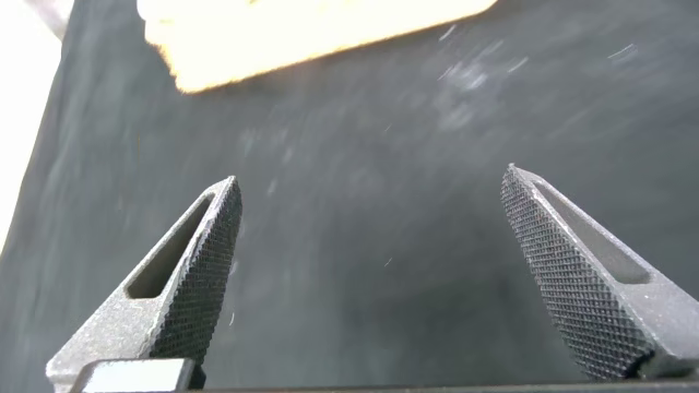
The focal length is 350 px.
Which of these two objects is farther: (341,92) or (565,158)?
(341,92)

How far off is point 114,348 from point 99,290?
278 mm

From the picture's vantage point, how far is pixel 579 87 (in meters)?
0.337

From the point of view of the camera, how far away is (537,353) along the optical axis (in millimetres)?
224

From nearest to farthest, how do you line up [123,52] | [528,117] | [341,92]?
[528,117] < [341,92] < [123,52]

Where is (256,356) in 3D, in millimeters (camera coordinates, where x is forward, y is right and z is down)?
(246, -60, 113)

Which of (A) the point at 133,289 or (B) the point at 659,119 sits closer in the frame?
(A) the point at 133,289

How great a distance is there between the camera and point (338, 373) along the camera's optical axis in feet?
0.764

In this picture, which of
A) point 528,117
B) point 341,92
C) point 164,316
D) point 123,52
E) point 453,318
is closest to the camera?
point 164,316

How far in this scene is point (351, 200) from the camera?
0.304 meters

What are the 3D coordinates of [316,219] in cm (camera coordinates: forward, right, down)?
(29.8, -2.2, 2.1)

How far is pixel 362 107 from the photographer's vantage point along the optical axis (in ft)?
1.188

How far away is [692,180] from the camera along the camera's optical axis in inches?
10.72

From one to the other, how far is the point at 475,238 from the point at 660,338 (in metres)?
0.213

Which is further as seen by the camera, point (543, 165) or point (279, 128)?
point (279, 128)

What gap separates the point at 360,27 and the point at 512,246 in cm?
28.6

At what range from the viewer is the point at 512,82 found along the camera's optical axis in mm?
353

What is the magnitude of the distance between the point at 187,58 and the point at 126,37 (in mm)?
202

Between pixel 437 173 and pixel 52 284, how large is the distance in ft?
1.125

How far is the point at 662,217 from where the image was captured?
0.260m

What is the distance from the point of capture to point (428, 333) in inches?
9.40

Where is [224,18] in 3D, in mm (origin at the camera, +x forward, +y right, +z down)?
(351, -118, -177)

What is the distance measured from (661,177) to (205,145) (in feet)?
1.324
